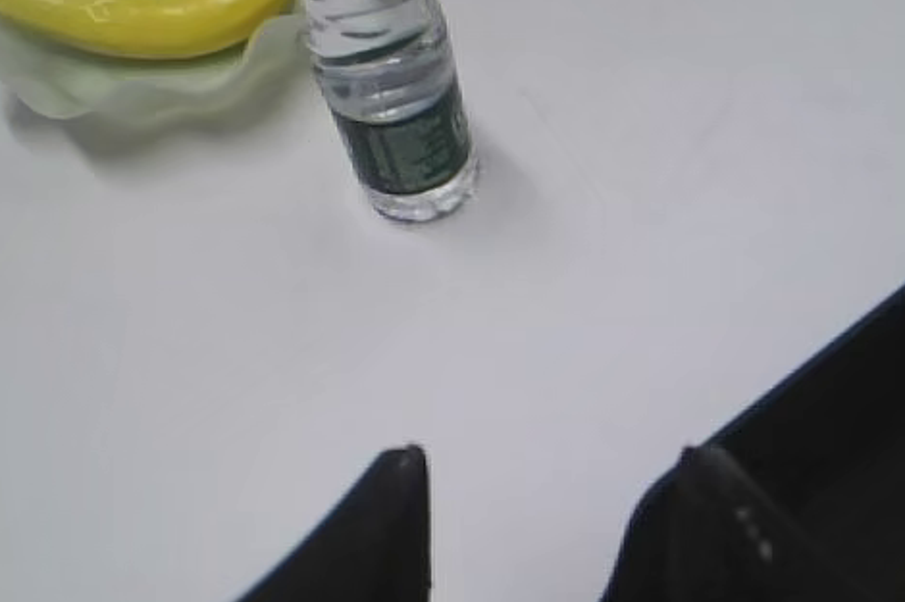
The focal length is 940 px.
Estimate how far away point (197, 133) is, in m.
0.51
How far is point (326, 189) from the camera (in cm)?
47.7
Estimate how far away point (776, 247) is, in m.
0.43
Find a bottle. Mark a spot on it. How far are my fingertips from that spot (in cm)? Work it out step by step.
Where the fingertips would meet: at (548, 538), depth ≈ 12.0 cm
Bottle: at (378, 35), depth ≈ 36.6 cm
Forward = object depth - fingertip depth = 36.6 - 12.0 = 24.6 cm
Right of the fingertips ≈ -6.0 cm
Down from the fingertips ≈ -12.2 cm
Straight-line distance = sqrt(forward^2 + right^2 + down^2) = sqrt(24.6^2 + (-6.0)^2 + (-12.2)^2) = 28.1 cm
